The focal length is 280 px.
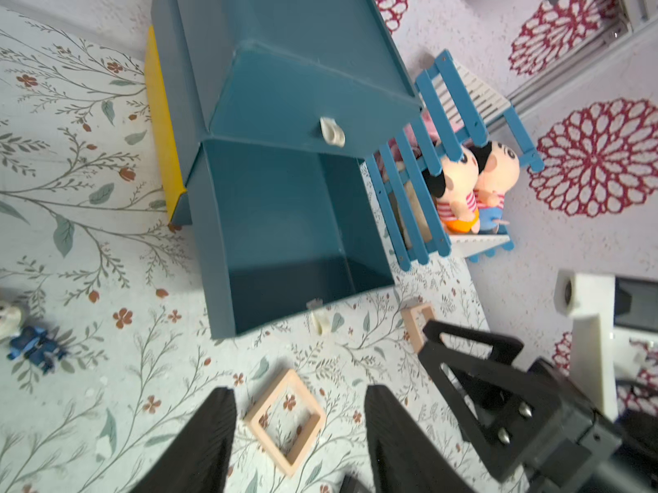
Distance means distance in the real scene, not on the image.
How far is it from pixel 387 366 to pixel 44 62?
565 mm

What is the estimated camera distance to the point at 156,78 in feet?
0.933

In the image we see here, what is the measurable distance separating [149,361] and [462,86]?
1.818 feet

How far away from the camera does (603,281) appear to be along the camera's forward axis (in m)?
0.205

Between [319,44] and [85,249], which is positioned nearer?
[319,44]

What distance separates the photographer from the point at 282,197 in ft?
1.016

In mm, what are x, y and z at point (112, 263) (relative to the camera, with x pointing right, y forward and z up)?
(-213, 254, -16)

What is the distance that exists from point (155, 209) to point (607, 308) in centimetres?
40.2

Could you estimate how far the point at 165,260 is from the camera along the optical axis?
28.4cm

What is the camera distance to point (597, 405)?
19.3cm

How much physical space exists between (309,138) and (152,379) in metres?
0.251

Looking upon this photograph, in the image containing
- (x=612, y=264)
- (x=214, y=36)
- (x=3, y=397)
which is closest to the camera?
(x=214, y=36)

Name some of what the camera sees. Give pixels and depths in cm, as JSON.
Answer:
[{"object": "yellow box", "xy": [160, 127], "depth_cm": 28.5}]

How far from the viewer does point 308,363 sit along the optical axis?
0.355 metres

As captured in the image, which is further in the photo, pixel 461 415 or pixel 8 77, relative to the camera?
pixel 8 77

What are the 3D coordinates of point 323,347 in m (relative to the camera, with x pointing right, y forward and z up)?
(-0.010, 0.375, -0.128)

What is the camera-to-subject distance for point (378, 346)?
43.9 centimetres

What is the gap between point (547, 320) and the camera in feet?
2.113
